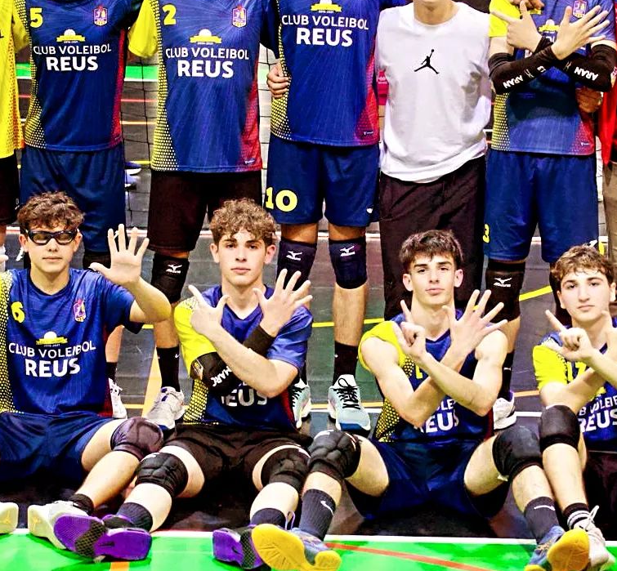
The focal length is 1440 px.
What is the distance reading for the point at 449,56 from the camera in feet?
21.9

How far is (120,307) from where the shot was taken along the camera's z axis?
20.0 feet

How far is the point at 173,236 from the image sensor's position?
271 inches

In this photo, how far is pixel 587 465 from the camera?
5.83 metres

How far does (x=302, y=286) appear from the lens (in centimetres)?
565

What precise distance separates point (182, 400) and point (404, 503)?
1441 mm

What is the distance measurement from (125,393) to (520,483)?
95.6 inches

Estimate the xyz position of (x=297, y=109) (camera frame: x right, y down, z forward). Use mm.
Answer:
(-54, -845, 6869)

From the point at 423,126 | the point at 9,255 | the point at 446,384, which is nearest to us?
the point at 446,384

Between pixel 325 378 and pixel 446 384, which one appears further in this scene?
pixel 325 378

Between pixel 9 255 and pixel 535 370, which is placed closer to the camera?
pixel 535 370

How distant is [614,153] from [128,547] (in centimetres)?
297

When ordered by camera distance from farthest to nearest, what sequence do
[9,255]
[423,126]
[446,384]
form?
[9,255] → [423,126] → [446,384]

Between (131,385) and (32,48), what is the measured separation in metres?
1.77

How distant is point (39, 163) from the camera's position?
6.92 m

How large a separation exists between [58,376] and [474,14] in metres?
2.60

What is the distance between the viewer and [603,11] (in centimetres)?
656

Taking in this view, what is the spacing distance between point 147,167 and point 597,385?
19.8ft

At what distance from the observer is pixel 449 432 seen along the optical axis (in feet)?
19.3

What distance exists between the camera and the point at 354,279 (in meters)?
7.03

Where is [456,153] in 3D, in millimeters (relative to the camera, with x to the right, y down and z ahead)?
(693, -621, 6762)

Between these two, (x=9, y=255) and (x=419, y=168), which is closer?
(x=419, y=168)

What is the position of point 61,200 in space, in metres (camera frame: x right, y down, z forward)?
(-1.05, -0.36, 6.09)
